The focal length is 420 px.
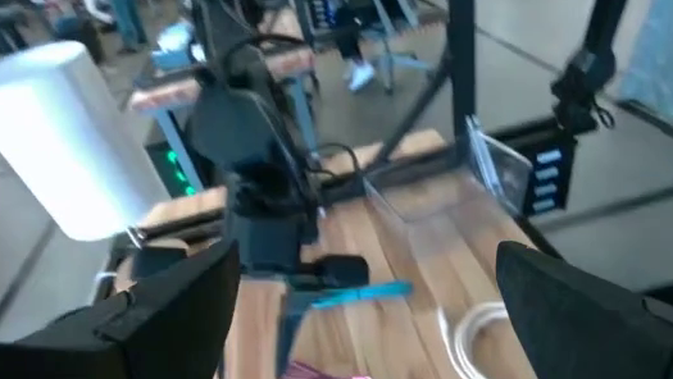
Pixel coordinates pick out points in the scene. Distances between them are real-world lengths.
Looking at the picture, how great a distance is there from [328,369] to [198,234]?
422mm

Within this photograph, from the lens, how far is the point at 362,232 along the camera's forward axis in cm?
76.9

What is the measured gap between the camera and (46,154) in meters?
0.525

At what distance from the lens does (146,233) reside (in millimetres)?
881

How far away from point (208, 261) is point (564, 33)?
3878mm

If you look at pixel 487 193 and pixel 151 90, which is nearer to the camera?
pixel 487 193

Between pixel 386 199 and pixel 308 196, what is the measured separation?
51.5 cm

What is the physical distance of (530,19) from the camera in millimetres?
3631

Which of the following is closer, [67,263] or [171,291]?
[171,291]

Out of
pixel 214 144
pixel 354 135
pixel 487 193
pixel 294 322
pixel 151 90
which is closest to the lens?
pixel 214 144

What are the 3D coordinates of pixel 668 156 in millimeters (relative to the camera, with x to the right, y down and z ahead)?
(1542, -151, 1916)

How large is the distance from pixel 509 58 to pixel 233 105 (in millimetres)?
3621

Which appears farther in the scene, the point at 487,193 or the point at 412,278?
the point at 487,193

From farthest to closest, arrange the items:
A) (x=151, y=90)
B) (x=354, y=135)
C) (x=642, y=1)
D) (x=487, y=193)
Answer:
(x=354, y=135) > (x=642, y=1) > (x=151, y=90) > (x=487, y=193)

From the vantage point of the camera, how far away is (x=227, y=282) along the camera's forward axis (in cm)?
9.8

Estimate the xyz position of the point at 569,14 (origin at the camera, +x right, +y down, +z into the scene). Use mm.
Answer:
(1907, -1430, 3394)

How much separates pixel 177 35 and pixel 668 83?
2427 millimetres

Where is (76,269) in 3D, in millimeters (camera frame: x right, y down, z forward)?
(-1505, 464, 2374)

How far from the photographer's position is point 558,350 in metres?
0.083

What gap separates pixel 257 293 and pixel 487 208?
1.434 ft

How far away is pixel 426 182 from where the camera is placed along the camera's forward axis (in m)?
0.857

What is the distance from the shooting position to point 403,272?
67.1cm

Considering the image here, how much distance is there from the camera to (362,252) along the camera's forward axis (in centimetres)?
72.8
